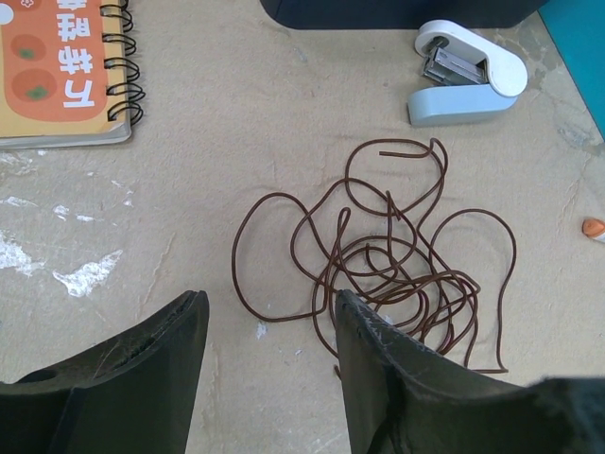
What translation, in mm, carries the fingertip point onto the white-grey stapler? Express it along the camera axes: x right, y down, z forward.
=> 116, -115, 82
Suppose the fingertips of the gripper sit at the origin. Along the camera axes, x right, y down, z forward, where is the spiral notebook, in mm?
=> -107, -95, 33
